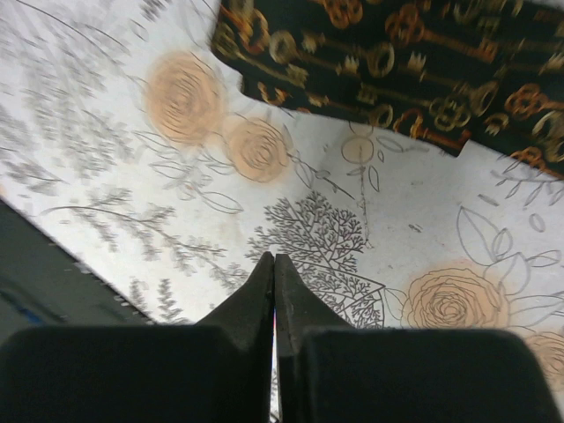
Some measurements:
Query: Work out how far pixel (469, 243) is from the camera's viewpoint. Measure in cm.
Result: 15.0
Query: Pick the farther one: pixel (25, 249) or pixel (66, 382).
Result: pixel (25, 249)
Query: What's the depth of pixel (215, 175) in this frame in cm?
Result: 17.5
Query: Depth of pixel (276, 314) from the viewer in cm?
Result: 8.9
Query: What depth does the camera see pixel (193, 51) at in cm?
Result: 16.2
